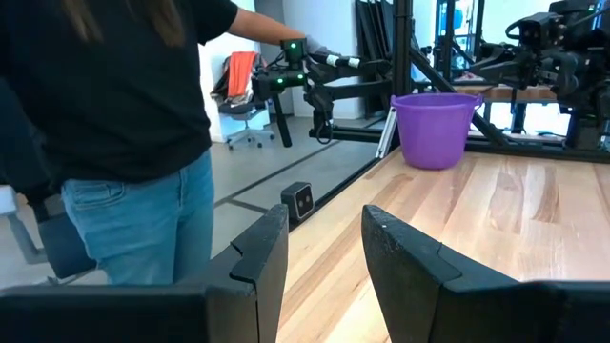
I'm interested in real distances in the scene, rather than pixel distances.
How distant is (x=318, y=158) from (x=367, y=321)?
2.599 meters

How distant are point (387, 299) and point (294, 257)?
29.7 cm

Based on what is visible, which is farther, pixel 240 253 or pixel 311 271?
pixel 311 271

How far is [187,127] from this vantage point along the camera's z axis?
0.652m

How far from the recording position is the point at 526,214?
1.325 feet

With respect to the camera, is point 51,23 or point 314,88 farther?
point 314,88

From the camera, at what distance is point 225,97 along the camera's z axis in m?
4.147

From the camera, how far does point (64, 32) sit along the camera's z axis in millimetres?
458

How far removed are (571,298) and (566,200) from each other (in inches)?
20.21

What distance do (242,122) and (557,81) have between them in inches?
159.94

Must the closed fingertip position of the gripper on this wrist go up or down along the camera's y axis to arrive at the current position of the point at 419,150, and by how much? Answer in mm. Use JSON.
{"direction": "up", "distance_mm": 57}

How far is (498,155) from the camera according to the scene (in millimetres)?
611

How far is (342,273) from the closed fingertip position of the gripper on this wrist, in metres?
0.251

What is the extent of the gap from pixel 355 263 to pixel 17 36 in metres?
0.559

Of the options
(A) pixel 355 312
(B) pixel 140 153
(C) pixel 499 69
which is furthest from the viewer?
(B) pixel 140 153

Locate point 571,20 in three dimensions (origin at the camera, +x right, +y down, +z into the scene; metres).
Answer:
(0.450, -0.251, 0.515)

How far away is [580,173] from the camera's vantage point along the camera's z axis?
19.37 inches

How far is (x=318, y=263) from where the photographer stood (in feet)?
1.174

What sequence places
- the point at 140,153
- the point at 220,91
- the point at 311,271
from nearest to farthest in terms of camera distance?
the point at 311,271, the point at 140,153, the point at 220,91

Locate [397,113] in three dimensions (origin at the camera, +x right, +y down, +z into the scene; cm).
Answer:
(18.8, -11.1, 61.1)

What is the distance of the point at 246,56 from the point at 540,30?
12.722ft

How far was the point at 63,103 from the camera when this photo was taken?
1.605 ft

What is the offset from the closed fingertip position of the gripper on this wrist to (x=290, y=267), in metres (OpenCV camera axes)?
(-0.025, 0.095, 0.253)

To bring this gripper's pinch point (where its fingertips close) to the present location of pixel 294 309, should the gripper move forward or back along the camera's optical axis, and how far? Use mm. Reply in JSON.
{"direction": "forward", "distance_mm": 194}

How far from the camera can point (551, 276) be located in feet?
0.993

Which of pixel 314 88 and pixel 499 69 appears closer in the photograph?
pixel 499 69

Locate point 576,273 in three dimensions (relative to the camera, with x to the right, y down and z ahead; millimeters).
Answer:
(269, 102, 302)
